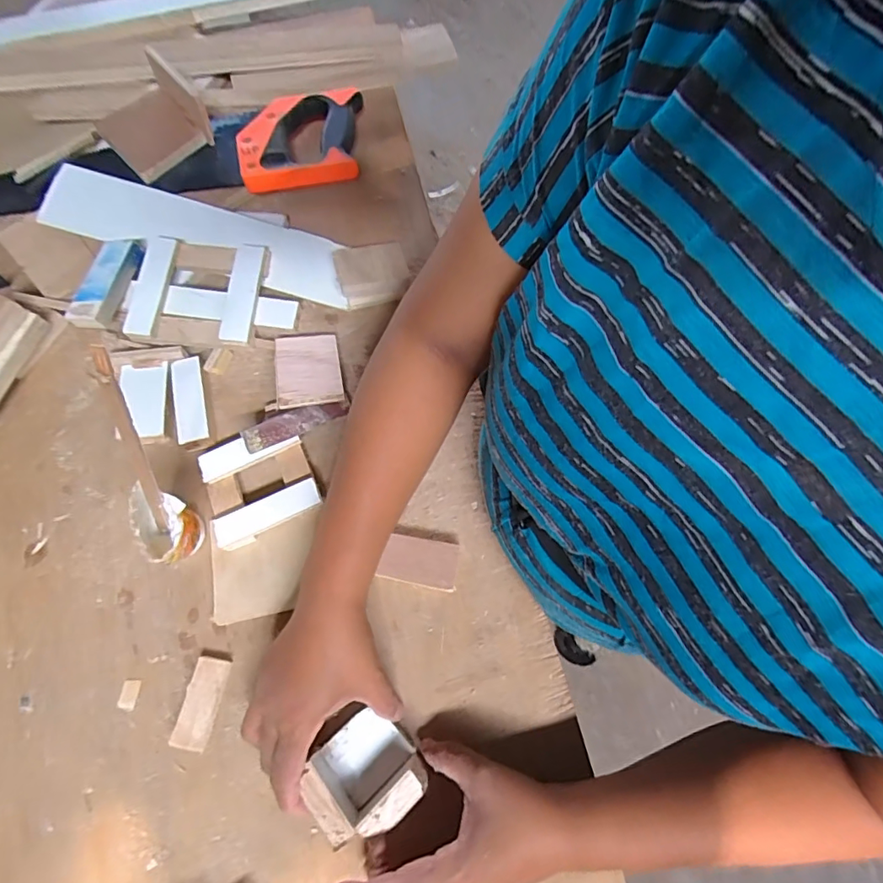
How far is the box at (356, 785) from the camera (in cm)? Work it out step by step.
Opposite edges: (307, 808), (412, 738)
Actual span ≈ 9.1 cm
Span in pixels = √((412 - 307)² + (808 - 738)²) = 126 px
Focal length ≈ 490 px
Distance from the camera = focal length · actual span / span in pixels = 490 · 9.1 / 126 = 35.4 cm
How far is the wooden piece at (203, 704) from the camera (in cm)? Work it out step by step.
Opposite edges: (217, 657), (185, 751)
Actual span ≈ 7.9 cm
Span in pixels = √((217 - 185)² + (751 - 657)²) = 99 px
Distance from the camera = focal length · actual span / span in pixels = 490 · 7.9 / 99 = 39.1 cm
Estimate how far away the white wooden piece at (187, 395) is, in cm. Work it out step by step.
Opposite edges: (184, 357), (194, 444)
Actual span ≈ 8.4 cm
Span in pixels = √((194 - 184)² + (444 - 357)²) = 88 px
Distance from the camera = focal length · actual span / span in pixels = 490 · 8.4 / 88 = 46.8 cm
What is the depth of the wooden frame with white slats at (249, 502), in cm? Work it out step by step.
Opposite edges: (209, 503), (309, 465)
Actual span ≈ 9.6 cm
Span in pixels = √((309 - 209)² + (503 - 465)²) = 107 px
Distance from the camera = focal length · actual span / span in pixels = 490 · 9.6 / 107 = 44.0 cm
